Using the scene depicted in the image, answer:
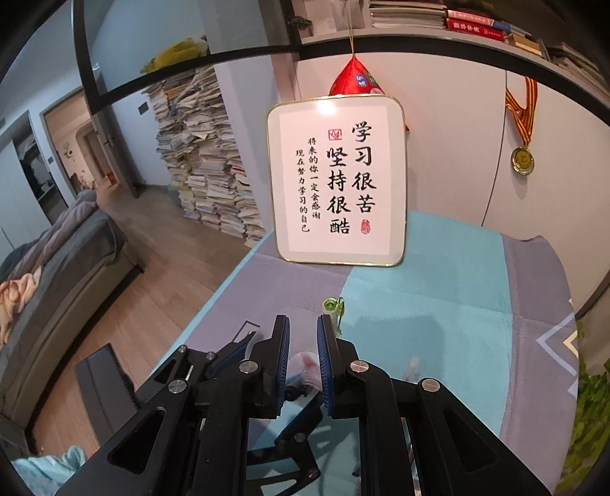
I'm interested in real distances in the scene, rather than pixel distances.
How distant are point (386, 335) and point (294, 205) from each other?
0.709 feet

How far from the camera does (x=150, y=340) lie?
2.980ft

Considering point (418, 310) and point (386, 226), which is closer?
point (418, 310)

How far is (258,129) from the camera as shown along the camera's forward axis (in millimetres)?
609

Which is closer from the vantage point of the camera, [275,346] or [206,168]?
[275,346]

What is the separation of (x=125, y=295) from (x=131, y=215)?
137.0cm

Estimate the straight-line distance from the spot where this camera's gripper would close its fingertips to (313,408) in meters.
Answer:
0.067

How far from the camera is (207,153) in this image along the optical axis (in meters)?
0.972

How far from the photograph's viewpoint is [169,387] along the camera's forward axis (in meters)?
0.062

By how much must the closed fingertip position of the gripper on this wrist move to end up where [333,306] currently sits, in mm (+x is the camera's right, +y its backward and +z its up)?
(18, -18, 7)

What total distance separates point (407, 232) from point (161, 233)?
1767 mm

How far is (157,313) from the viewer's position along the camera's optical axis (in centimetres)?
101.6

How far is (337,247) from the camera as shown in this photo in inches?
13.18

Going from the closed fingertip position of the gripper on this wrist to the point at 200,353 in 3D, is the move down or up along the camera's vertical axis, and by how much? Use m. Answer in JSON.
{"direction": "down", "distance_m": 0.041}

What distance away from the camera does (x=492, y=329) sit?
0.220m

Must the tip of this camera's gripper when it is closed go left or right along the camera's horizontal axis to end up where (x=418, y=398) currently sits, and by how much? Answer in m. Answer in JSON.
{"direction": "right", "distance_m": 0.037}

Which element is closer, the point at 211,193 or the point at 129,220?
the point at 211,193

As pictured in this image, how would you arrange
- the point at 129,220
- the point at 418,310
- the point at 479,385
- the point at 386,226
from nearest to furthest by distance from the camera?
1. the point at 479,385
2. the point at 418,310
3. the point at 386,226
4. the point at 129,220

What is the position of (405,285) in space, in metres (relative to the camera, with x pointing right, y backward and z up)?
(0.139, -0.299, -0.034)

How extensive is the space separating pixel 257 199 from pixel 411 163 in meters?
0.558

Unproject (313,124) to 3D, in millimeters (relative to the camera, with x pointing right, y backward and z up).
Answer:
(14, -281, 185)

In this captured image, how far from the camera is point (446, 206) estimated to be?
0.525m

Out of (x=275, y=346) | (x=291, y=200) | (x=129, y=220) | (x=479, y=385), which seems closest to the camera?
(x=275, y=346)

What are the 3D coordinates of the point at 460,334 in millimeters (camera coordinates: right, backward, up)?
(192, -230, -90)

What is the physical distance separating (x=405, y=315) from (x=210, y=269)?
1.107m

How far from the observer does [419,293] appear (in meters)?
0.285

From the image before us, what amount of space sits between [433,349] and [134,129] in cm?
303.6
